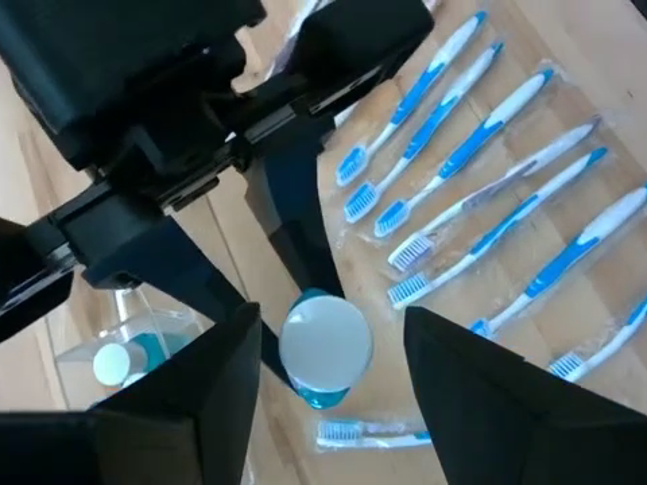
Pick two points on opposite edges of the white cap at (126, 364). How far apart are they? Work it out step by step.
Physical span: about 2.8 cm
Opposite edges: (93, 364), (146, 364)
Span in pixels = 146 - 93 = 53 px
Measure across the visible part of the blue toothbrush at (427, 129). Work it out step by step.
Physical span: about 18.6 cm
Opposite edges: (346, 218), (501, 49)
Span in pixels = sqrt((501 - 346)^2 + (218 - 49)^2) = 229 px
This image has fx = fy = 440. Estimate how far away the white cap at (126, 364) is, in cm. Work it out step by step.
Depth = focal length * physical span / span in pixels = 440 * 2.8 / 53 = 23.2 cm
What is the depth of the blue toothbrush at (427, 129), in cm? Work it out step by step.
Depth = focal length * physical span / span in pixels = 440 * 18.6 / 229 = 35.7 cm
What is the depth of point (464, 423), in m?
0.077
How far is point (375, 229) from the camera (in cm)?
32.4
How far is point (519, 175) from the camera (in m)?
0.317
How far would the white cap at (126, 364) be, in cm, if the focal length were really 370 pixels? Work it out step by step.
Depth = focal length * physical span / span in pixels = 370 * 2.8 / 53 = 19.5 cm
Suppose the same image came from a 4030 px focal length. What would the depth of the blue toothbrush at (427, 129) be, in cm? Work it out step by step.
Depth = focal length * physical span / span in pixels = 4030 * 18.6 / 229 = 327.3 cm
